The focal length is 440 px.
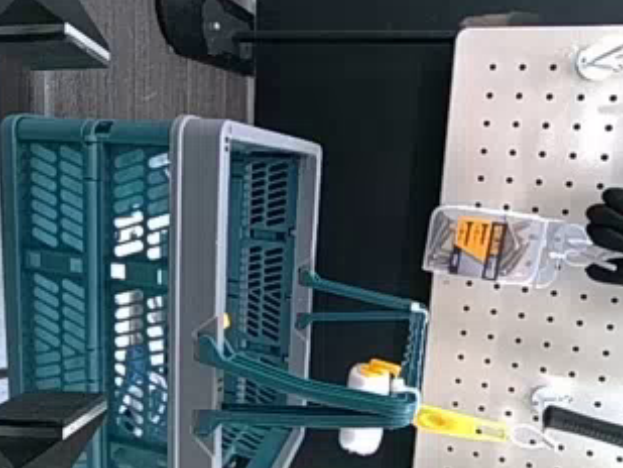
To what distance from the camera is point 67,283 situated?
276 mm

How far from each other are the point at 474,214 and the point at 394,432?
37.1cm

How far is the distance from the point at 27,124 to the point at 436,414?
409 mm

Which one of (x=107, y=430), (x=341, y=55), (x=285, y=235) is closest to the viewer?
(x=107, y=430)

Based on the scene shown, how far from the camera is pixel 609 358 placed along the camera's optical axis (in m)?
0.453

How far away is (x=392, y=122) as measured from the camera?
571mm

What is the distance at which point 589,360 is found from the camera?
1.506 feet

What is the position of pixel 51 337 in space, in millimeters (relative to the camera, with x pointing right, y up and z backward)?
(-169, -68, -287)

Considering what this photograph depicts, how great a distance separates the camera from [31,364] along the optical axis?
29.3 cm

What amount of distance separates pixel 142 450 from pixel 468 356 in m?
0.361

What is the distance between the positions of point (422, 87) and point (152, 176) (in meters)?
0.409

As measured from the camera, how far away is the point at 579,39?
435 mm

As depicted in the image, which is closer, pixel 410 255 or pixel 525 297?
pixel 525 297

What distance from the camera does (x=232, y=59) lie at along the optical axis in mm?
576

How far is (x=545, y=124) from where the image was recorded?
1.475 feet

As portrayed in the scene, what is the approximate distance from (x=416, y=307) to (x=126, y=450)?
25.1 centimetres

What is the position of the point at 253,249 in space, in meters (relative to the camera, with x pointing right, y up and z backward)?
(-0.061, -0.016, -0.457)

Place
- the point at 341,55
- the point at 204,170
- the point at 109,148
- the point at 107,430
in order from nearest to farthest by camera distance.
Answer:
the point at 204,170
the point at 109,148
the point at 107,430
the point at 341,55

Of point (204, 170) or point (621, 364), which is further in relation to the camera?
point (621, 364)

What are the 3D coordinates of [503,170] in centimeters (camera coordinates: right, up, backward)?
(20.5, 6.8, -46.2)

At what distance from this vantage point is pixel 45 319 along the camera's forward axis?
0.286m

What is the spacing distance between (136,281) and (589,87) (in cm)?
45.8

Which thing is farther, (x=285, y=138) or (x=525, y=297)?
(x=525, y=297)
